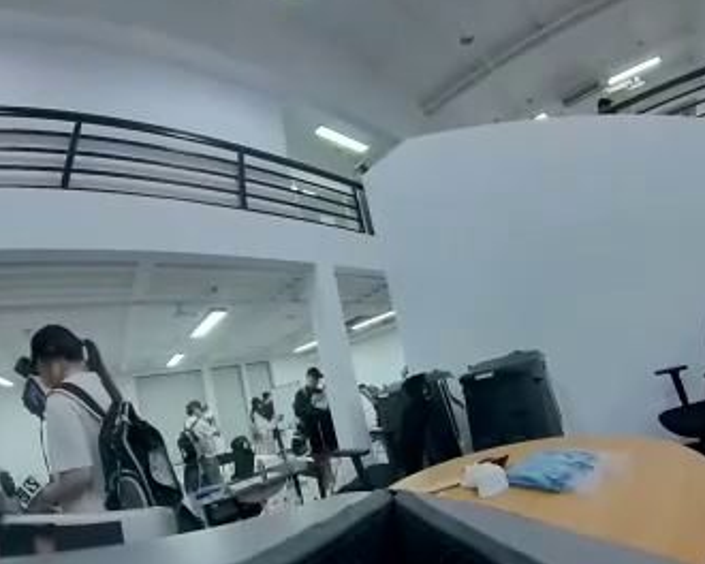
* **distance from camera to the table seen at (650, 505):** 37.8 centimeters.
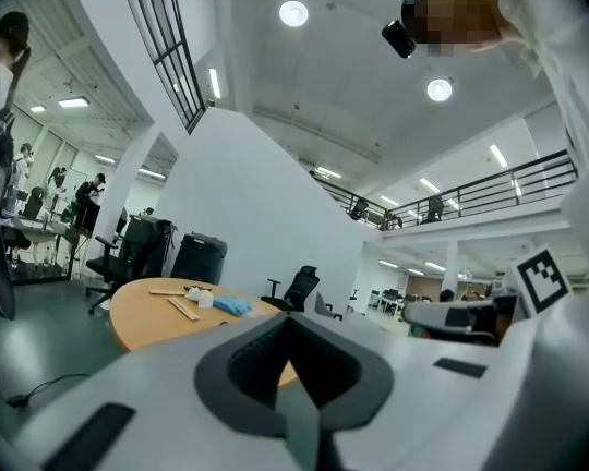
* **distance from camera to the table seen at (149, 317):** 43.9 centimeters.
